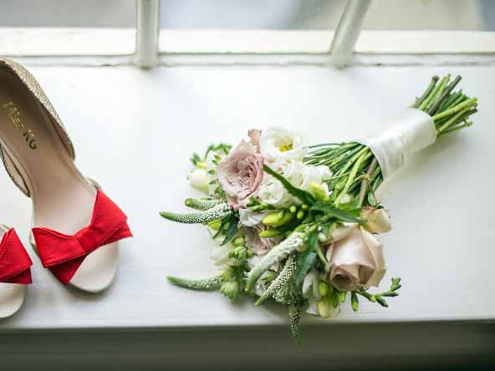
Q1. The bridal bouquet located at x=308, y=208 or the white satin ribbon wrap located at x=401, y=139, which one's closer?
A. the bridal bouquet
B. the white satin ribbon wrap
A1. A.

Q2. How wide does the bridal bouquet located at x=308, y=208 measure?
A. 12.6 inches
B. 22.7 inches
C. 7.0 inches
D. 3.9 inches
A2. C.

Q3. Where along the depth axis is the red fabric bow located at x=82, y=241, counting from the camera?
A. 52.4 inches
B. 25.2 inches
C. 109.1 inches
D. 12.1 inches
A3. B.

Q4. Ignoring perspective, which is bigger, the white satin ribbon wrap located at x=401, y=139 or the red fabric bow located at x=82, y=241?
A. the red fabric bow
B. the white satin ribbon wrap
A4. A.

Q5. How far would I have to move to get from the red fabric bow located at x=82, y=241 to the bridal bouquet located at x=308, y=208 in a straight line?
A. 4.3 inches
B. 7.8 inches
A5. B.

Q6. If you measured the bridal bouquet located at x=308, y=208 with a tape, what would you get along its longest side?
A. 35.7 inches
B. 11.2 inches
C. 6.3 inches
D. 20.0 inches
A6. B.

